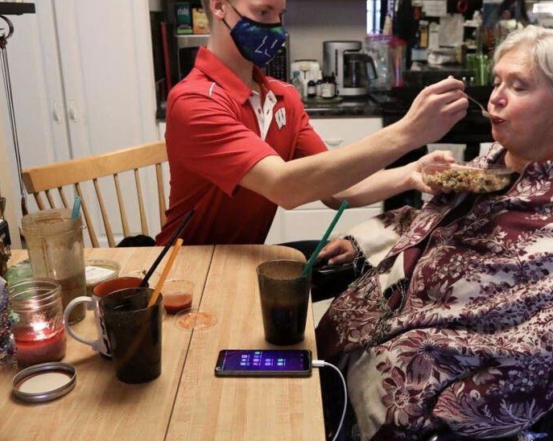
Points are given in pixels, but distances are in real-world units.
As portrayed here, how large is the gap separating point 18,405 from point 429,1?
3.16 meters

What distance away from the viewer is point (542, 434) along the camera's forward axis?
135 cm

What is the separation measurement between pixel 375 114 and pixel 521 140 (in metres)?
1.75

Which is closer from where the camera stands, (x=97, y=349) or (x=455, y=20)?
(x=97, y=349)

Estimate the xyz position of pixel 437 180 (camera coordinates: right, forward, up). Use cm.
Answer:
(36, 153, 9)

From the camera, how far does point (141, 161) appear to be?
6.61 feet

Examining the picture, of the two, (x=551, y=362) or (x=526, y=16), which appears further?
(x=526, y=16)

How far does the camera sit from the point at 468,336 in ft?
4.39

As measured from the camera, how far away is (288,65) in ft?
11.7

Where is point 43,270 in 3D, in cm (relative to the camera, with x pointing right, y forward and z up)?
(-44, 127, -10)

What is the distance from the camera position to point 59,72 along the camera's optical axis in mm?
3123

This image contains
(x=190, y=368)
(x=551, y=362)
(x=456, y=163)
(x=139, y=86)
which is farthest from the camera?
(x=139, y=86)

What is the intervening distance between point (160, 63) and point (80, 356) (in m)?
2.50

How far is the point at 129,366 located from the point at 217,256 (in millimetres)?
552

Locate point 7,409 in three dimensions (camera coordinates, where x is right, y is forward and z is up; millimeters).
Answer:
(-385, 948, -270)

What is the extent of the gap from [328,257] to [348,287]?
110mm

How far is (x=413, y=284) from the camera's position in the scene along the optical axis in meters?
1.53

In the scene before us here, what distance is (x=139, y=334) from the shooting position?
3.17 feet

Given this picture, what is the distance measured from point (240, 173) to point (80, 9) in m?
1.93

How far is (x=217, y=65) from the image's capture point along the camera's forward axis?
170 cm

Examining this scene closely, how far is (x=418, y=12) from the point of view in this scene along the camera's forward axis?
359cm

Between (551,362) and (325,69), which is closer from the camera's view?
(551,362)

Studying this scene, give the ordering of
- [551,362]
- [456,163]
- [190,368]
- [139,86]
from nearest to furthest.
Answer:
[190,368], [551,362], [456,163], [139,86]
